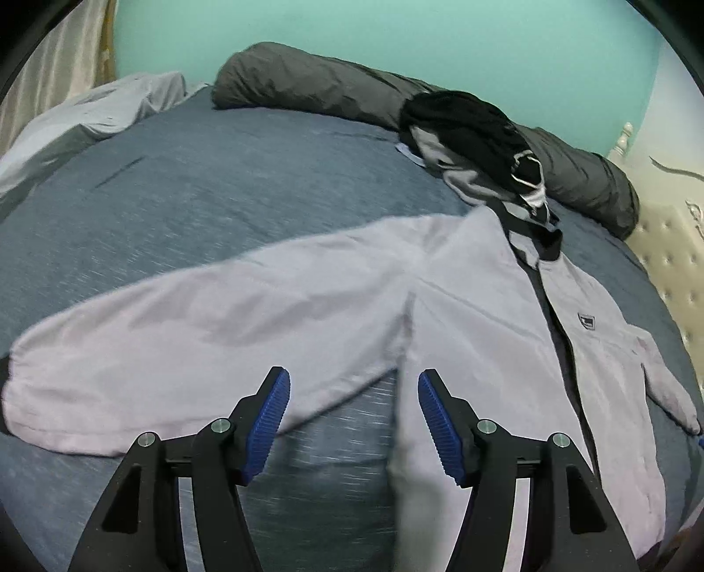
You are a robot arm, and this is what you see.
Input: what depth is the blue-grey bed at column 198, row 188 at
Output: 33.3 cm
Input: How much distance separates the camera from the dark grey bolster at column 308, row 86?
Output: 60.7 cm
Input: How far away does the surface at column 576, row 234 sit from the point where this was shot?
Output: 59.8 cm
